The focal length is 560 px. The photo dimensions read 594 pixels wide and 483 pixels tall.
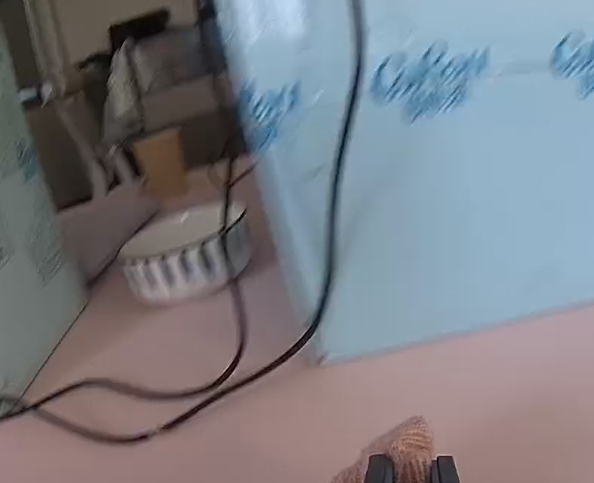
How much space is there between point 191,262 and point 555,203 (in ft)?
0.829

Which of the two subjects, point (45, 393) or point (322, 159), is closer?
point (322, 159)

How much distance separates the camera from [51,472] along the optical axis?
0.273 metres

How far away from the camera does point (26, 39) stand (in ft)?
10.224

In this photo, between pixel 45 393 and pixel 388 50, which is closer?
pixel 388 50

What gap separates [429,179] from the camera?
26.2cm

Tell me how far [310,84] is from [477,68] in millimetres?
76

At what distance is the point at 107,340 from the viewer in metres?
0.410

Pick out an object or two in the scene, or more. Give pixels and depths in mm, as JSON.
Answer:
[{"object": "striped bowl", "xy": [183, 252], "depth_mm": 402}, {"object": "pink knitted sweater", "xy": [405, 455], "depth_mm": 119}]

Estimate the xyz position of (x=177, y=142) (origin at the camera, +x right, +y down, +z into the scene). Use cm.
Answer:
(-17.7, -14.7, 80.7)

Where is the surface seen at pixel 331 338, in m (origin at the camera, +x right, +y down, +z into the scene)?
(0.018, 0.051, 0.294)

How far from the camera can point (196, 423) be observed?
0.924 feet

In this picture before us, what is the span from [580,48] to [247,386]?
0.247m

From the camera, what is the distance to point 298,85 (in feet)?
0.810

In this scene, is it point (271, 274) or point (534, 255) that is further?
point (271, 274)

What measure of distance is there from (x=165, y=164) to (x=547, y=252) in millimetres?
623

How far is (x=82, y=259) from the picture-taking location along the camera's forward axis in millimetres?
582

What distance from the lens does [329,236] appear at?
0.882 feet
